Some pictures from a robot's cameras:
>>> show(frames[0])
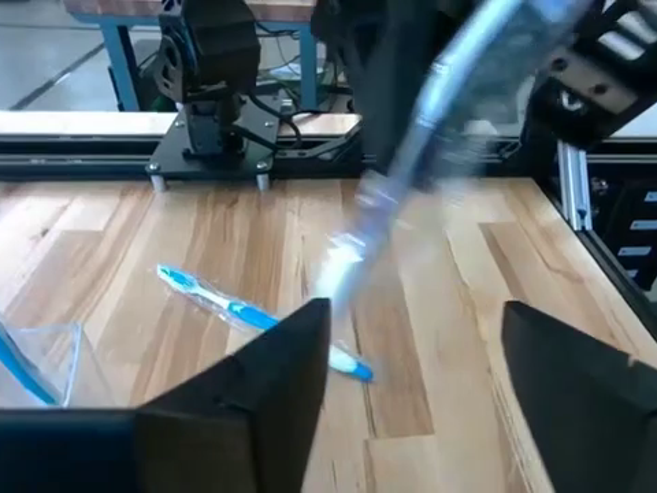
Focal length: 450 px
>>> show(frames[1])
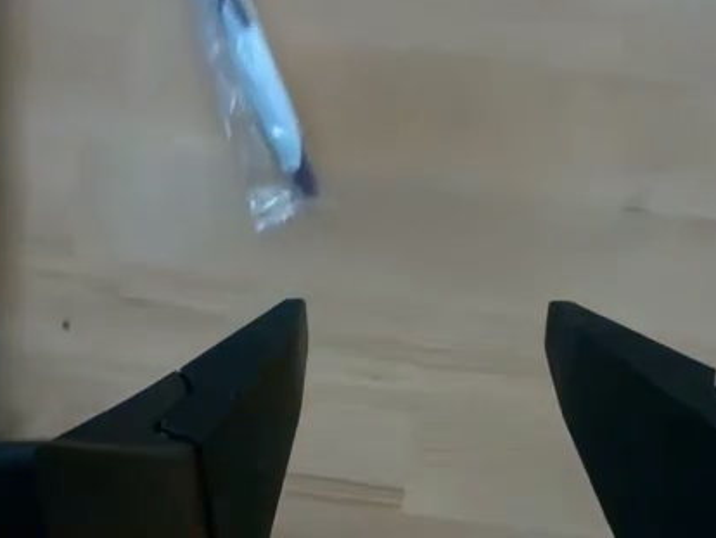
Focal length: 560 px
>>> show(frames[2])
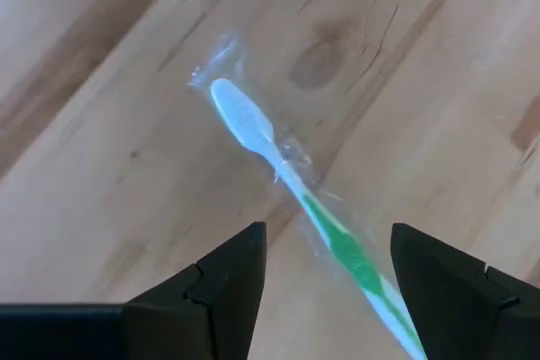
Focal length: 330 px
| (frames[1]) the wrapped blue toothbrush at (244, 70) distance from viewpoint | 197 millimeters |
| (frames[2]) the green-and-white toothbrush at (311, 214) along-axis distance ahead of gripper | 37 millimeters |
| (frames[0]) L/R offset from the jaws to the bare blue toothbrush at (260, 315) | left: 97 millimeters |
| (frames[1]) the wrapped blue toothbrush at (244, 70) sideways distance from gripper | left: 56 millimeters |
